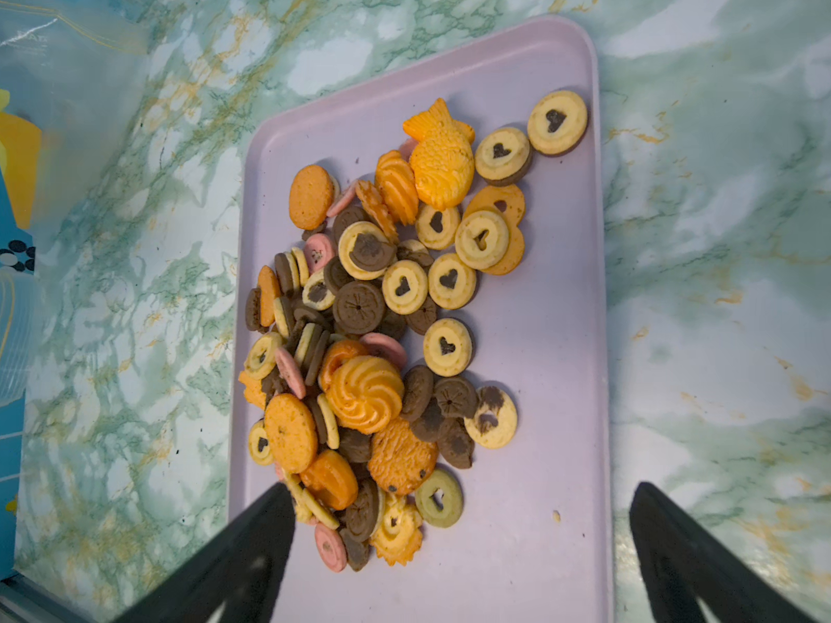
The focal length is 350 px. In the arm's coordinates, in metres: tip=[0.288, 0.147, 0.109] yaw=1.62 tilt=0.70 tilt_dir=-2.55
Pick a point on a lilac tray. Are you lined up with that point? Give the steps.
Lilac tray: pixel (517, 565)
Spot straight below the gripper: (528, 431)
Offset right in the picture ~ -0.008 m
Offset up in the picture ~ -0.064 m
Picture right, in the arm's axes = (cos(yaw), sin(yaw)) = (cos(1.62), sin(1.62)) = (-0.049, 0.999)
Picture up, in the arm's axes = (-sin(yaw), cos(yaw)) = (-0.999, -0.049)
Move = offset right * picture right + offset up * picture up = -0.008 * (-0.049, 0.999) + (-0.064) * (-0.999, -0.049) = (0.064, -0.005) m
Target = tip + move = (0.288, 0.147) + (0.064, -0.005) = (0.352, 0.142) m
Length of the move = sqrt(0.064**2 + (-0.005)**2) = 0.064 m
Lined up (within 0.02 m)? 0.064 >= 0.02, so no
